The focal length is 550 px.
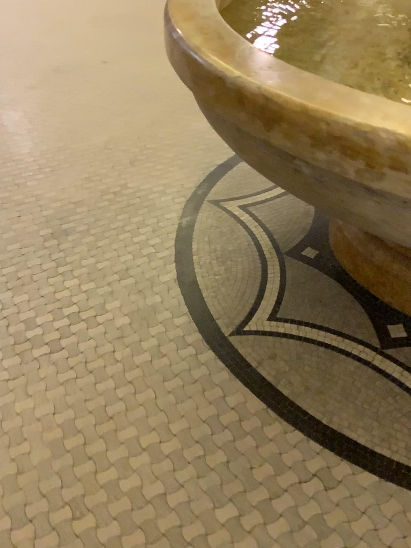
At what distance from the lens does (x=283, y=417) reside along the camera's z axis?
1379mm

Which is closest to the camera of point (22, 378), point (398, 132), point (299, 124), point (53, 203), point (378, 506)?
point (398, 132)

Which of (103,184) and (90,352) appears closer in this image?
(90,352)

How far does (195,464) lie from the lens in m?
1.29

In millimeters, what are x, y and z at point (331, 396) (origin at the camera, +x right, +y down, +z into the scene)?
(321, 313, 1426)

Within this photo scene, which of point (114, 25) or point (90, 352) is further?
point (114, 25)

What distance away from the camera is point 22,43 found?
358cm

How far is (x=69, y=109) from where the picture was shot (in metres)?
2.78

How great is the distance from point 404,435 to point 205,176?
4.28 ft

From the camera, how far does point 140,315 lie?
1.66m

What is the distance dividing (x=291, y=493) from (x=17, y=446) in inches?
25.3

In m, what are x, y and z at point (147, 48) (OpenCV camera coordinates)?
(-0.37, -1.45, 3.50)

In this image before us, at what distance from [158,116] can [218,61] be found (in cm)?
169

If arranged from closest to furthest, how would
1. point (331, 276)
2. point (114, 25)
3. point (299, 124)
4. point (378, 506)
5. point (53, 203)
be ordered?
point (299, 124), point (378, 506), point (331, 276), point (53, 203), point (114, 25)

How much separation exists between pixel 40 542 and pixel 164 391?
17.3 inches

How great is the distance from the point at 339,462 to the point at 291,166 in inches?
27.3

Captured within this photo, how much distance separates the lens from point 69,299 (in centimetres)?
170

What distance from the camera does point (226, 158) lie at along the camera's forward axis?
2.39m

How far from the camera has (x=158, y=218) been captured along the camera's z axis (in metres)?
2.03

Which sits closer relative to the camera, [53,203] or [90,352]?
[90,352]

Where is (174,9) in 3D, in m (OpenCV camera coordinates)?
(-0.08, -0.66, 1.36)

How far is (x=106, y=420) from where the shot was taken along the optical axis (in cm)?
138

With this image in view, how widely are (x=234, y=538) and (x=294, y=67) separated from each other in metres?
1.13
